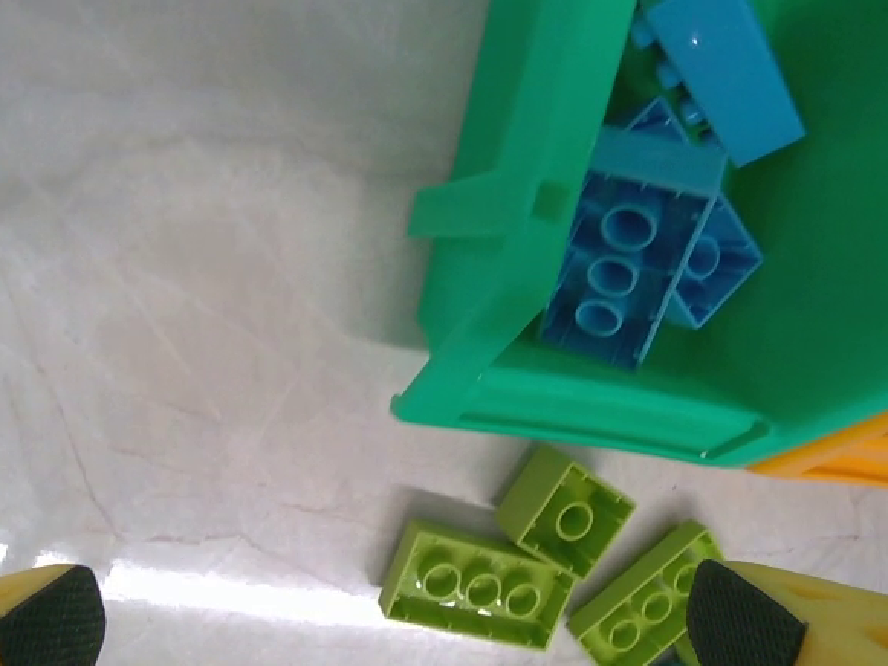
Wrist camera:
Between the blue lego located at column 651, row 187 and the green container located at column 732, row 393, how far is it? Roughly is fine. ~8 cm
Planning a pinch grasp: is the lime green lego located at column 560, row 512 narrower than the 2.3 cm finger gap? no
Which one is less deep in the scene, the green container located at column 732, row 393 or the blue lego located at column 651, row 187? the blue lego
